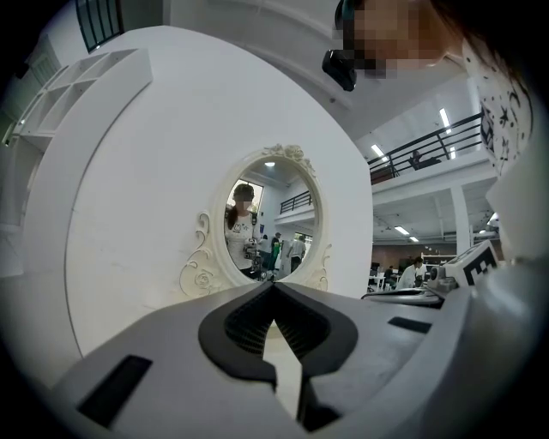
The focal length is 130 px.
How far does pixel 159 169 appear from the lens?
40.2 cm

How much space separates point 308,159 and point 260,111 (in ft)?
1.273

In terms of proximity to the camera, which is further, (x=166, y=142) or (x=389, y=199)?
(x=389, y=199)

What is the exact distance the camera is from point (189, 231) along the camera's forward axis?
1.370ft

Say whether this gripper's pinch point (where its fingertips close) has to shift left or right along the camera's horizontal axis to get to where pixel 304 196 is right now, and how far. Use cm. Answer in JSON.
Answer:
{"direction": "right", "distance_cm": 14.8}

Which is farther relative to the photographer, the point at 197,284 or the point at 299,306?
the point at 197,284

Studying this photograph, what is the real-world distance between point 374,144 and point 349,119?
56.36 inches

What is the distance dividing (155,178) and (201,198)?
0.216m

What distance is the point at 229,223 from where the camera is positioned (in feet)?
1.567

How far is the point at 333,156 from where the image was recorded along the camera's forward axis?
2.641ft

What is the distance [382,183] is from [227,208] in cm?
368.1

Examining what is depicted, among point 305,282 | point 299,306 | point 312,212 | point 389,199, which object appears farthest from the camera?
point 389,199

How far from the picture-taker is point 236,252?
0.481 metres

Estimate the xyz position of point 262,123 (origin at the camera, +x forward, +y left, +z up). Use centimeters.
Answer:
(58.8, 5.9, 50.3)

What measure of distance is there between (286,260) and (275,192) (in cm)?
31.9

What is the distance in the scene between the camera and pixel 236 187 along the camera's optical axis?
1.649 feet

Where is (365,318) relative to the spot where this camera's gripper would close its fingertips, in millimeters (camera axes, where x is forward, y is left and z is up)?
(-65, -36, 6)

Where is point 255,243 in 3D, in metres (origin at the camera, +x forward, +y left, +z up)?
(0.525, 0.078, -0.100)

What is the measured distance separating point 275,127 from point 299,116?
276 millimetres

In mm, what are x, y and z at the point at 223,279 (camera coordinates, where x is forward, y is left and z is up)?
(420, 180, -212)

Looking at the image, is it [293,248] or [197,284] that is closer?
[197,284]

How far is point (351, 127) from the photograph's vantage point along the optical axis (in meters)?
3.856

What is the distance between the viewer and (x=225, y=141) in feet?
1.652

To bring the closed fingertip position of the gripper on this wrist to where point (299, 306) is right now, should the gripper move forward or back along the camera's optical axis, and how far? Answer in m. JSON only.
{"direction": "back", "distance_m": 0.042}

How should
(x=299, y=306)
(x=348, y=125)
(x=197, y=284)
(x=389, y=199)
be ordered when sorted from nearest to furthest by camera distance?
(x=299, y=306) < (x=197, y=284) < (x=389, y=199) < (x=348, y=125)

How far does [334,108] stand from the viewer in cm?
352.0

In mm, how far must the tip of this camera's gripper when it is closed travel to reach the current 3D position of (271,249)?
452
